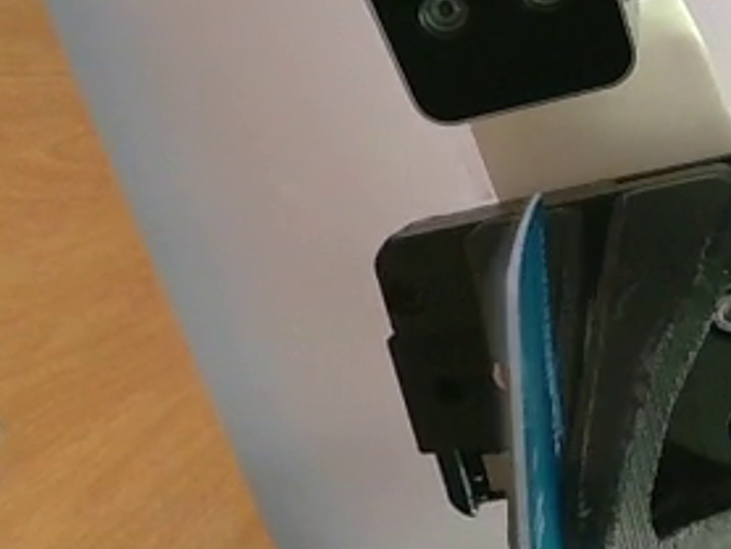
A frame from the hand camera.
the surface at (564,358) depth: 154 mm
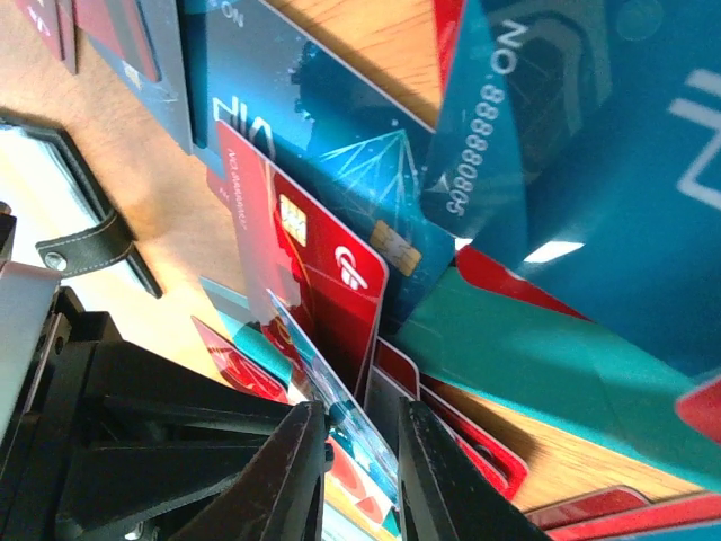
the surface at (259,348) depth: 187 mm
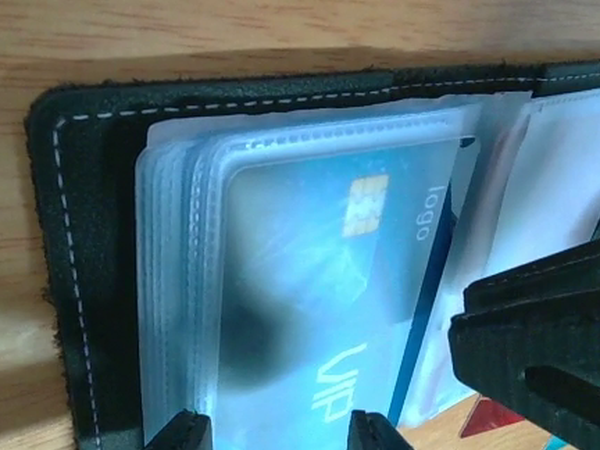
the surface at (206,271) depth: 80 mm
